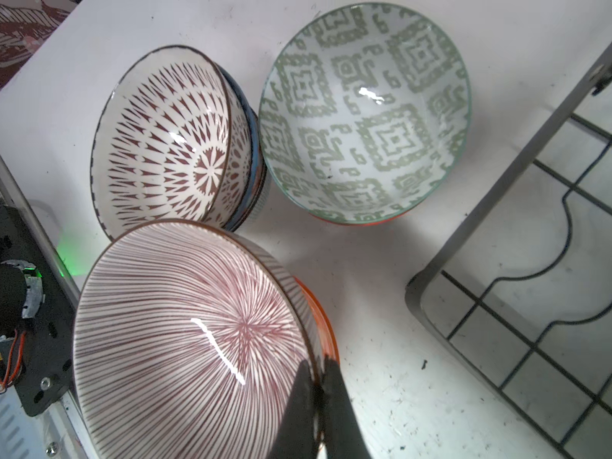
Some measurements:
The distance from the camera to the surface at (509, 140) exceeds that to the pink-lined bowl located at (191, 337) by 42 mm.
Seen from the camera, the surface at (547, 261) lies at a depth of 164 mm.
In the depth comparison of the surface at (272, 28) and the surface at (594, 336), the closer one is the surface at (594, 336).
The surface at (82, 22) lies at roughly 334 mm from the camera.
